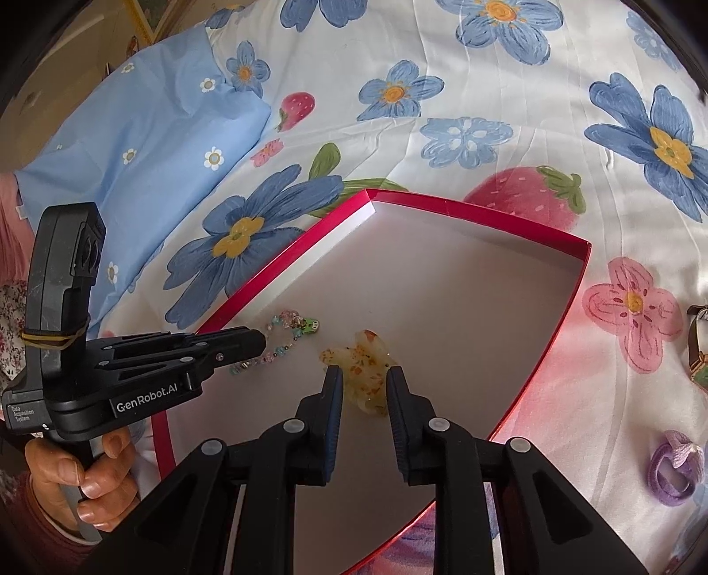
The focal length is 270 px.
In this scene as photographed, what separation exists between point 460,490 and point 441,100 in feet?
1.38

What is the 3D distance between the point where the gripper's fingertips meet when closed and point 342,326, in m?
0.06

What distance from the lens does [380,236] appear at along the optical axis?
23.3 centimetres

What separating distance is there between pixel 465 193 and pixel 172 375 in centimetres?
26.7

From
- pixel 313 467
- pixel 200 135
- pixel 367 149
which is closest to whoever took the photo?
pixel 313 467

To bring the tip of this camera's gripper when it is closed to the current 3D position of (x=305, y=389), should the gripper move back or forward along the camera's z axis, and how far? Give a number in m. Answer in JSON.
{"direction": "forward", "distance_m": 0.034}

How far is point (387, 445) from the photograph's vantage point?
0.401 ft

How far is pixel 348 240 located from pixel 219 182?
416 mm

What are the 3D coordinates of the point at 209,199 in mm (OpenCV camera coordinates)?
(-293, -203, 448)

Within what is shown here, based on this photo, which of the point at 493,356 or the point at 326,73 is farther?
the point at 326,73

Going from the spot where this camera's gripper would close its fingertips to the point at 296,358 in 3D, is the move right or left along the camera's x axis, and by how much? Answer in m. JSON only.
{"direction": "left", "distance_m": 0.045}

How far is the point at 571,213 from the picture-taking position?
15.7 centimetres

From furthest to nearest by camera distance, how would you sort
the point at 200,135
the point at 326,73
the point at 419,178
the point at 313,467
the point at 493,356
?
the point at 200,135 → the point at 326,73 → the point at 419,178 → the point at 493,356 → the point at 313,467

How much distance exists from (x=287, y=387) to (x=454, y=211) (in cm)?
17.5

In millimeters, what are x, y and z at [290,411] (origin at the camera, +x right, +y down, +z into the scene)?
(-43, 67, 155)

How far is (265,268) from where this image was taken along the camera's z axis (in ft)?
0.75

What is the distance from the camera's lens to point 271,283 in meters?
0.24

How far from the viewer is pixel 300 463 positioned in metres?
0.07

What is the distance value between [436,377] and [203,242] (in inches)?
14.87

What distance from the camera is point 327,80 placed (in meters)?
0.38

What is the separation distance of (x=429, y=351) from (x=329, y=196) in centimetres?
22.0

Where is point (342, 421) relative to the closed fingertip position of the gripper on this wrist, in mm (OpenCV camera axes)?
(-10, 28, 8)

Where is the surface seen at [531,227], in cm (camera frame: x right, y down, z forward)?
(11.1, -4.9, 14.5)

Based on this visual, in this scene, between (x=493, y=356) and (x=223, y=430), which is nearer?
(x=493, y=356)

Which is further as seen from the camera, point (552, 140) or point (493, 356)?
point (552, 140)

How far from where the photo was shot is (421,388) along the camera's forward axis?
13.6 cm

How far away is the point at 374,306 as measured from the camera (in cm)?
18.7
